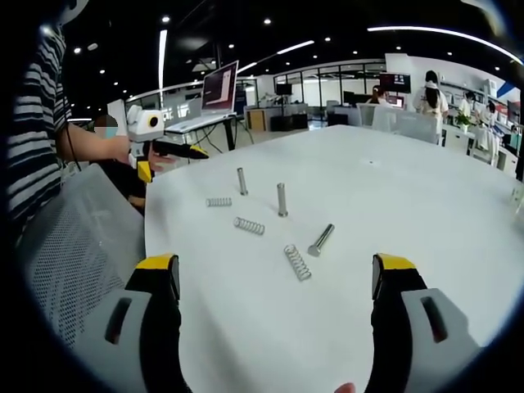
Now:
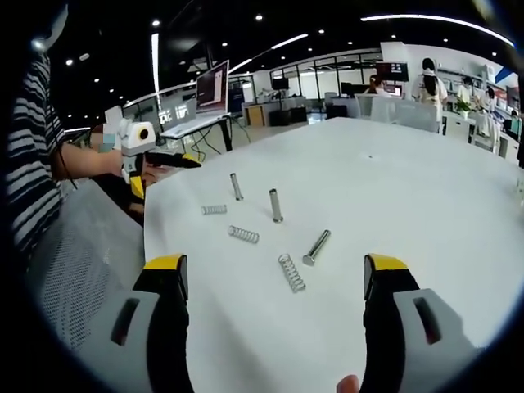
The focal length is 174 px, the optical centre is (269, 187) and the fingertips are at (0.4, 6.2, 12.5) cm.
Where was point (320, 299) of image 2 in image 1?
[324, 290]
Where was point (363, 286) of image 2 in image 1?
[371, 285]
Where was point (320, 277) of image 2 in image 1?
[325, 267]
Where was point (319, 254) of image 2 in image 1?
[324, 245]
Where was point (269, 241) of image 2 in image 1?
[275, 234]
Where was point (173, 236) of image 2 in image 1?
[176, 226]
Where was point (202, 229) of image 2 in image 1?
[207, 220]
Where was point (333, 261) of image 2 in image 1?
[337, 252]
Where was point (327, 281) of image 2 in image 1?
[331, 271]
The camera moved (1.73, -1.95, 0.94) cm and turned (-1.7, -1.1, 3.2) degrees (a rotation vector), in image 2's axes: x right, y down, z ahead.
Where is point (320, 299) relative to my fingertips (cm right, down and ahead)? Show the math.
Match in image 1: (324, 290)
Lens distortion: too large to triangulate
Depth ≈ 15.8 cm
Right of the camera ≈ 5.6 cm
Down from the camera ≈ 12.4 cm
From the fingertips = (right, down, depth) - fingertips = (5.6, 12.4, 15.8) - (0.4, 6.2, 12.5) = (5.2, 6.2, 3.3) cm
Would the fingertips close on that exact spot? no
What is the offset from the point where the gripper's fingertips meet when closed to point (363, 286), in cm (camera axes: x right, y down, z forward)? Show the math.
Match in image 1: (371, 285)
Lens distortion: too large to triangulate
Depth ≈ 15.8 cm
Right of the camera ≈ 11.0 cm
Down from the camera ≈ 11.6 cm
From the fingertips = (right, down, depth) - fingertips = (11.0, 11.6, 15.8) - (0.4, 6.2, 12.5) = (10.6, 5.4, 3.3) cm
Would the fingertips close on that exact spot? no
